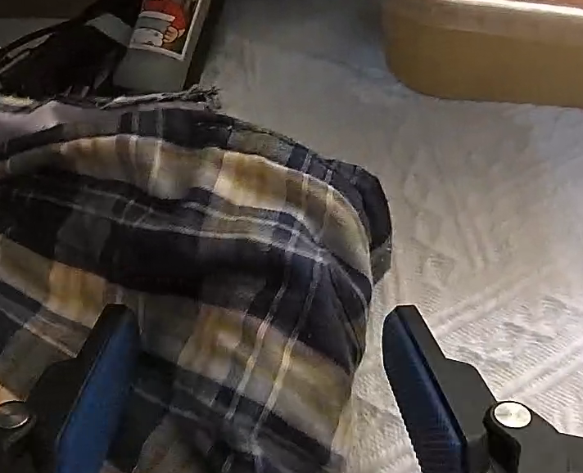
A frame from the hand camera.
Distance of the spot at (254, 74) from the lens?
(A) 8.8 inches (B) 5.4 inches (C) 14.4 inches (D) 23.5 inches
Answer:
A
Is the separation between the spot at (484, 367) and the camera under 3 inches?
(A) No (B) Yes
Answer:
A
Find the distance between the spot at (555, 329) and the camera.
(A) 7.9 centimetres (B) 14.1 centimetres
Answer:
B
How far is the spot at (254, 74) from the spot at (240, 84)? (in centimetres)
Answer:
0.9 centimetres
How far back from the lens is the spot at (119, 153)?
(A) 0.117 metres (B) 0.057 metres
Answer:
A
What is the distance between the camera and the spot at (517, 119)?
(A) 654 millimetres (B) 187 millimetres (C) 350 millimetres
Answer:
B
